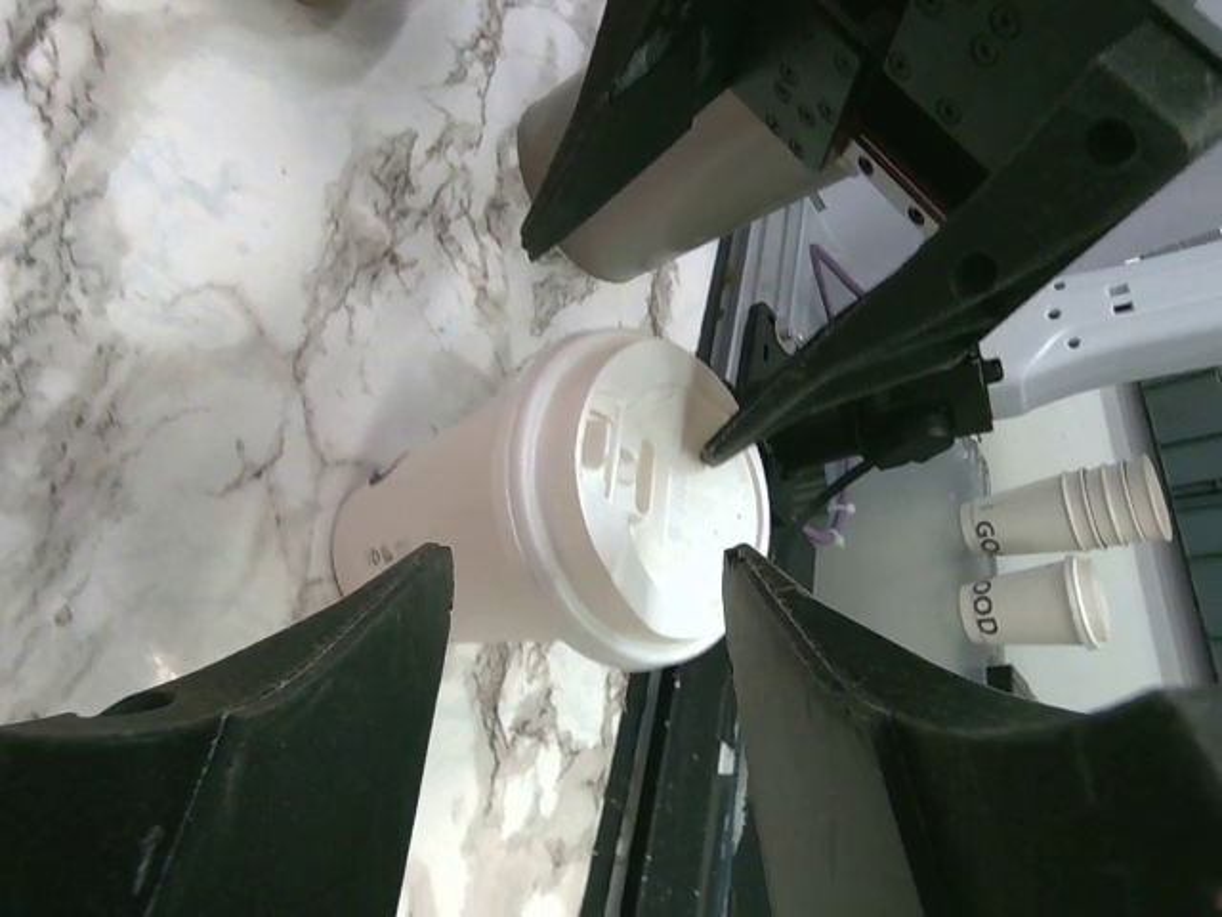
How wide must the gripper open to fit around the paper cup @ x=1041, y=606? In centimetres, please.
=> 7.4 centimetres
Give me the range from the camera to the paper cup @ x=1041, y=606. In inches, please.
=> 27.9 inches
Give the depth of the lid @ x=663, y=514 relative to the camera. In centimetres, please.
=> 18.7 centimetres
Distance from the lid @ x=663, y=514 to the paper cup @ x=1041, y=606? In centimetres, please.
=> 66.6 centimetres
